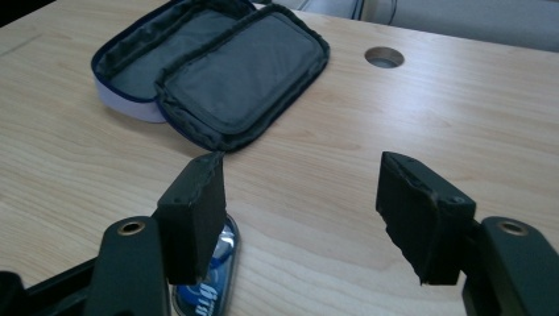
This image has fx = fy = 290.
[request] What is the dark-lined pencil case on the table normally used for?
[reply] It is normally used for holding pens, pencils and other small items.
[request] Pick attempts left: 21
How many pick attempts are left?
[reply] There are 21 pick attempts left.
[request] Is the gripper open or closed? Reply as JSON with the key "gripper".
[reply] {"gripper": "open"}
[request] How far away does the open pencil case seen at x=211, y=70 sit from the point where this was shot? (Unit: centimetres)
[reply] 28.6 centimeters
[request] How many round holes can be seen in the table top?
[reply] There is one round hole in the table top.
